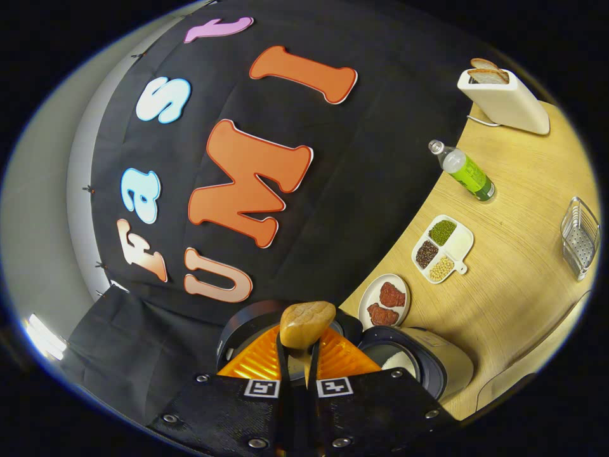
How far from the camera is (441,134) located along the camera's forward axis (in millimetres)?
459

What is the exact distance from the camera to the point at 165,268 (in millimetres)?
769

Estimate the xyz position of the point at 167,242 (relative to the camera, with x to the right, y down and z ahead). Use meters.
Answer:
(-0.561, 0.064, 0.694)

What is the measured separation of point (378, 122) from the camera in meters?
0.47

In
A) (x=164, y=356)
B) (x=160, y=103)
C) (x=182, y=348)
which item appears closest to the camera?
(x=160, y=103)

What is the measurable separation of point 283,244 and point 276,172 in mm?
277

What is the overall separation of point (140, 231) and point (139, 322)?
622 millimetres

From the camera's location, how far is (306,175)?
0.56m

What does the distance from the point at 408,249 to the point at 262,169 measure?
1.682ft

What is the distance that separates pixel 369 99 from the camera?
433 millimetres

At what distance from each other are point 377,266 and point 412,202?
0.29 metres

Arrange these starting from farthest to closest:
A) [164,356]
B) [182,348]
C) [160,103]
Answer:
[182,348], [164,356], [160,103]

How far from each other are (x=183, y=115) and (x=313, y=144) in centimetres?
41.3

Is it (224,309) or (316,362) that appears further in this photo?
(224,309)

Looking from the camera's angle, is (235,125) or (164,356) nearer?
(235,125)

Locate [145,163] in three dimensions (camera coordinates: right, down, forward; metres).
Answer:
(-0.555, -0.267, 0.514)

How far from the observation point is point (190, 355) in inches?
27.54

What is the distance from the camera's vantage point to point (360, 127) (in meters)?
0.48

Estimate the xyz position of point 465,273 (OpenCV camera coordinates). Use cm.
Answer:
(35.4, 10.6, 32.7)

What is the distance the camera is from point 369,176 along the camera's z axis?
0.56 metres

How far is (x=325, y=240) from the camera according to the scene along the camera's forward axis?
66.9 centimetres

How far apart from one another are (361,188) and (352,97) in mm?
309

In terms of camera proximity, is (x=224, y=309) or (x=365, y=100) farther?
(x=224, y=309)
